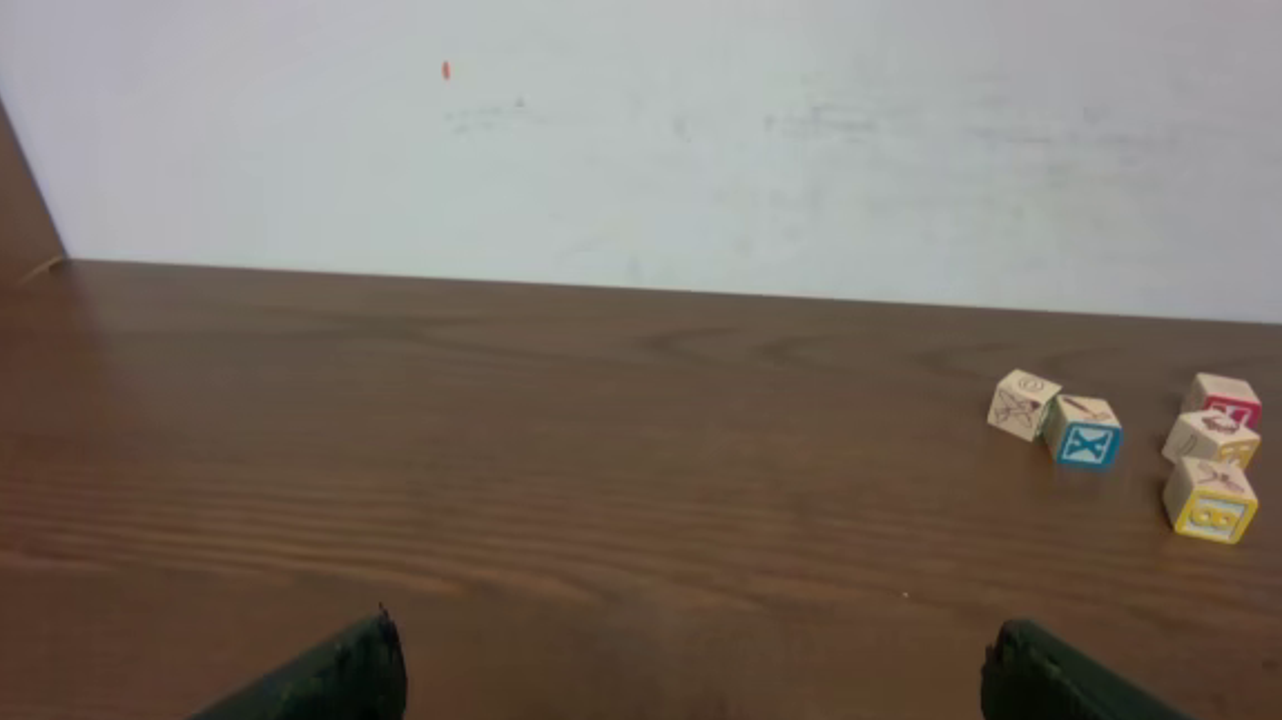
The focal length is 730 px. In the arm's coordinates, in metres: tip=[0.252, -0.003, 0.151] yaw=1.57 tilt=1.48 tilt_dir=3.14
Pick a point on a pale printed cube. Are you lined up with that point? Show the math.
Pale printed cube: at (1209, 498)
Spot straight below the gripper: below the picture
Error right in the picture ~ 0.264 m
Error up in the picture ~ 0.218 m
Picture right, in the arm's axes = (cos(yaw), sin(yaw)) = (cos(1.57), sin(1.57)) = (0.001, 1.000)
Picture up, in the arm's axes = (-sin(yaw), cos(yaw)) = (-1.000, 0.001)
Move = error right * picture right + error up * picture up = 0.264 * (0.001, 1.000) + 0.218 * (-1.000, 0.001) = (-0.218, 0.264) m
Target = tip + move = (0.252, -0.003) + (-0.218, 0.264) = (0.034, 0.261) m
Distance to move = sqrt((-0.218)**2 + 0.264**2) = 0.342 m
Lined up (within 0.02 m)? 0.342 >= 0.02, so no
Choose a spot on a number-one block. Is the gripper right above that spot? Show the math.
Number-one block: at (1084, 426)
Spot straight below the gripper: below the picture
Error right in the picture ~ 0.227 m
Error up in the picture ~ 0.276 m
Picture right, in the arm's axes = (cos(yaw), sin(yaw)) = (cos(1.57), sin(1.57)) = (0.001, 1.000)
Picture up, in the arm's axes = (-sin(yaw), cos(yaw)) = (-1.000, 0.001)
Move = error right * picture right + error up * picture up = 0.227 * (0.001, 1.000) + 0.276 * (-1.000, 0.001) = (-0.276, 0.227) m
Target = tip + move = (0.252, -0.003) + (-0.276, 0.227) = (-0.024, 0.224) m
Distance to move = sqrt((-0.276)**2 + 0.227**2) = 0.357 m
Lined up (within 0.02 m)? 0.357 >= 0.02, so no
